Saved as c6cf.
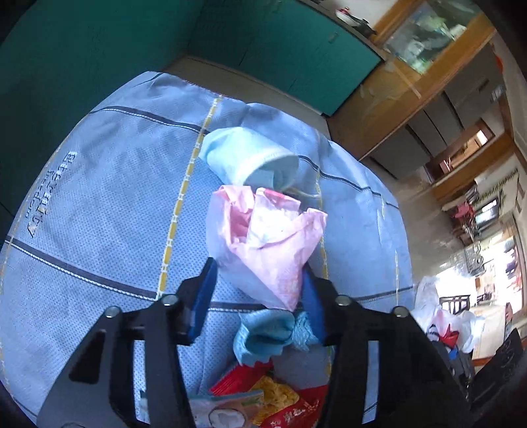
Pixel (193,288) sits 0.09 meters from the camera.
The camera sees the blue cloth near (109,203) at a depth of 0.13 meters.
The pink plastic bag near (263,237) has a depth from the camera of 0.11 meters.
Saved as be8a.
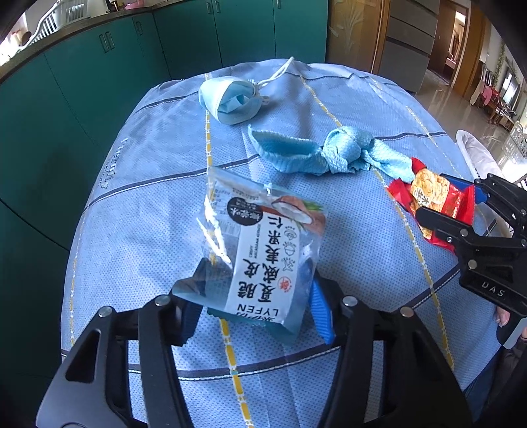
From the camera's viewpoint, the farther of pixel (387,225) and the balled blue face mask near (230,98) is the balled blue face mask near (230,98).
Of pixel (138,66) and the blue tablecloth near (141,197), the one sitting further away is pixel (138,66).
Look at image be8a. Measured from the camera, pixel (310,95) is 0.24 meters away.
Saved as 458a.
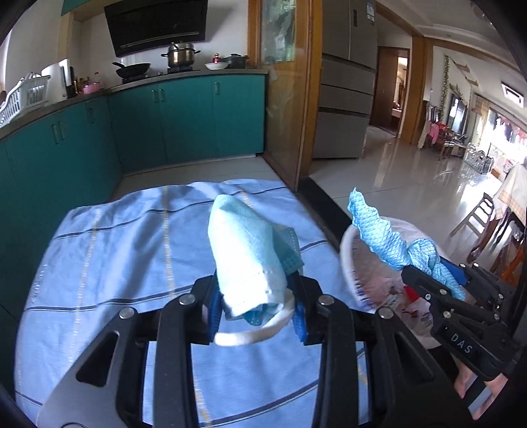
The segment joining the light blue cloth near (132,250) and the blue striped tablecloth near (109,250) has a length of 0.06 meters.
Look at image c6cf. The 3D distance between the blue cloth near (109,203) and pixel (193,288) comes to 0.11 meters.
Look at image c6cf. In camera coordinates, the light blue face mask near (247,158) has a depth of 0.15 meters.
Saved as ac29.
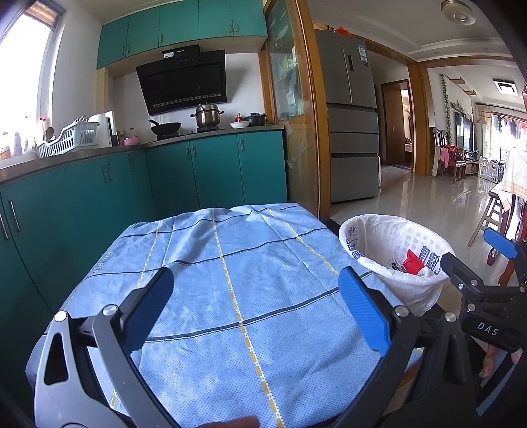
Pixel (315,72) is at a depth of 1.11 meters.
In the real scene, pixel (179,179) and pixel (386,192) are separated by 2.44 meters, point to point.
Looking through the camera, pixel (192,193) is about 1.79 meters away.
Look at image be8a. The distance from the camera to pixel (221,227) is 0.09 meters.
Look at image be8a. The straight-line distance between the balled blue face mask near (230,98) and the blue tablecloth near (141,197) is 0.13 meters.
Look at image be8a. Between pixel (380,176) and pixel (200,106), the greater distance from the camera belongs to pixel (200,106).
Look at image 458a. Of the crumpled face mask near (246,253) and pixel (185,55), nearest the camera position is the crumpled face mask near (246,253).
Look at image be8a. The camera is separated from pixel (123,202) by 0.17 meters.
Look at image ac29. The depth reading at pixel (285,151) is 1.87 meters.
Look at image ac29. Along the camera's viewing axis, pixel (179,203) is 1.80 meters out.
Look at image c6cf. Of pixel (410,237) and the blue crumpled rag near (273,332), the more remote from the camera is pixel (410,237).
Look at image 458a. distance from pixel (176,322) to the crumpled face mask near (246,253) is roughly 0.04 meters
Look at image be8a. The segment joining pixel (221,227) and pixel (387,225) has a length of 0.13 meters.
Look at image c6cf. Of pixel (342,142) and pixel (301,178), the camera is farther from pixel (342,142).
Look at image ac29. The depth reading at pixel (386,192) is 2.23 meters.
